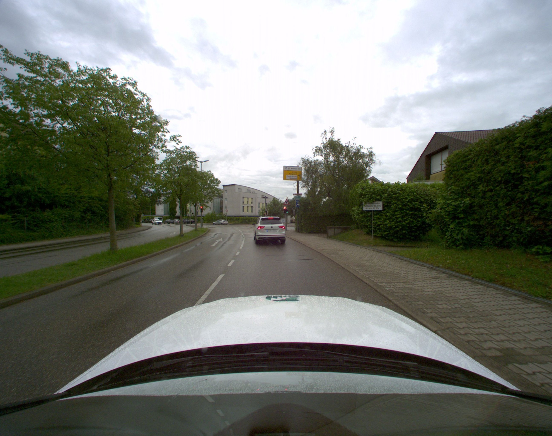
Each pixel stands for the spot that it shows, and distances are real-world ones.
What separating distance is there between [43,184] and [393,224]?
23.8m

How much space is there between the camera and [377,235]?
10.5 m

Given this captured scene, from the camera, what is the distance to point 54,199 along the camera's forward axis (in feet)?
56.9

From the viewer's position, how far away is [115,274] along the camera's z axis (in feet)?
19.4

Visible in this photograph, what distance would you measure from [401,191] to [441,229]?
10.7ft

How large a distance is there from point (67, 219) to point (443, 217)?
26003mm

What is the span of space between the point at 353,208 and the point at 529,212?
7.01 metres

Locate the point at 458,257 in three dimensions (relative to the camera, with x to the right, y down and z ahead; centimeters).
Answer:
(500, 112, 579)

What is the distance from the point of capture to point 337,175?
61.2ft

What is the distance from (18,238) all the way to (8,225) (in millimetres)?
942

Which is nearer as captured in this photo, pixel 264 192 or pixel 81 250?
pixel 81 250

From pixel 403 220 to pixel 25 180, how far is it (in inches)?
995

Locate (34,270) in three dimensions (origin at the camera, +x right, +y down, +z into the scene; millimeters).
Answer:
(-7760, 1662, 6527)

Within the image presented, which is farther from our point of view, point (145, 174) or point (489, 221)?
point (145, 174)

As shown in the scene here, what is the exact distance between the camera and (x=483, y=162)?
5733 millimetres

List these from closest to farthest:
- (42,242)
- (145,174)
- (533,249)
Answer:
(533,249), (145,174), (42,242)

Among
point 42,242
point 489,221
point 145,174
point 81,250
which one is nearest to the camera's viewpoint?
point 489,221

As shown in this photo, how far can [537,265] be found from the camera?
427cm

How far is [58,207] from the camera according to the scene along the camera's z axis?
18.2m

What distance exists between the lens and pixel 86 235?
19.7 m

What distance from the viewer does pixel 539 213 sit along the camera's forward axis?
4.43 m

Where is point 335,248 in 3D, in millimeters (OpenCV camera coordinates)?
(2612, 1476, 9719)

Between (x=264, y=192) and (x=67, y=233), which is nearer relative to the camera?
(x=67, y=233)
